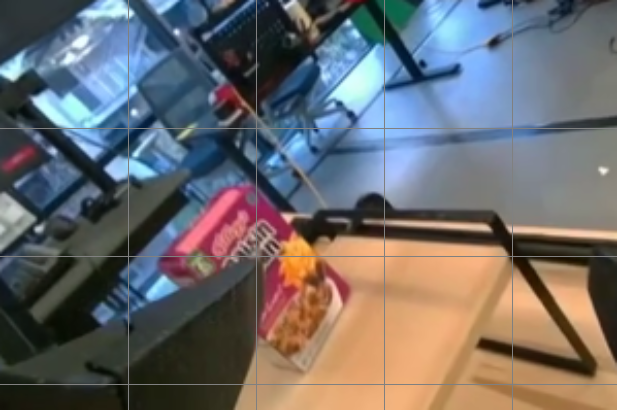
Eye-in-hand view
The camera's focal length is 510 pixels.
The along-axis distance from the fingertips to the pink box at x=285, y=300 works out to 20.7 centimeters.
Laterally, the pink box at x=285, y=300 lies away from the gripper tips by 7.6 centimeters to the left.
